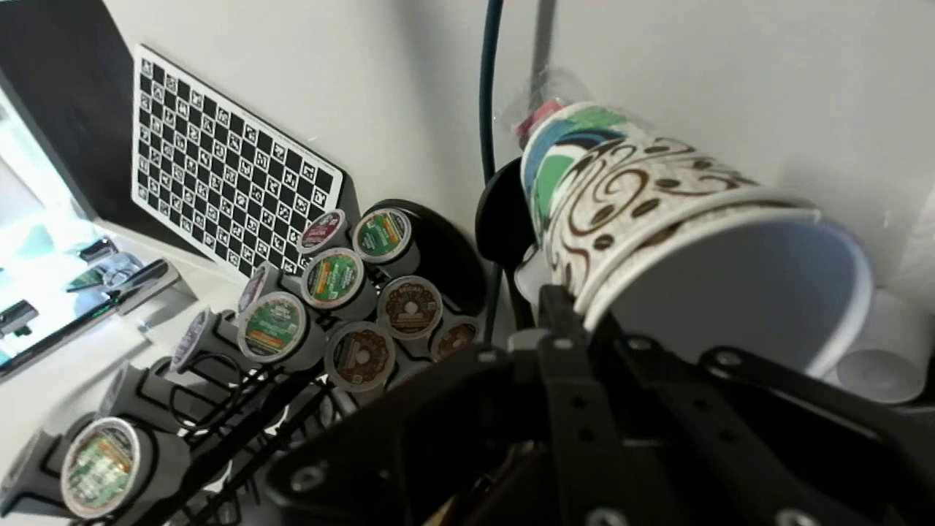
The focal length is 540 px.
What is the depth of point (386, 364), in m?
0.385
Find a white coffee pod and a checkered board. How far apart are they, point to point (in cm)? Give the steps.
White coffee pod: at (280, 338), depth ~ 36.0 cm
Checkered board: at (235, 185), depth ~ 58.6 cm
Gap in the image plane ~ 18.8 cm
Depth gap = 58.6 - 36.0 = 22.6 cm
Total distance = sqrt(gap in the image plane**2 + depth gap**2) = sqrt(18.8**2 + 22.6**2) = 29.4 cm
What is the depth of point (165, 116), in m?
0.604
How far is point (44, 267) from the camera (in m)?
1.073
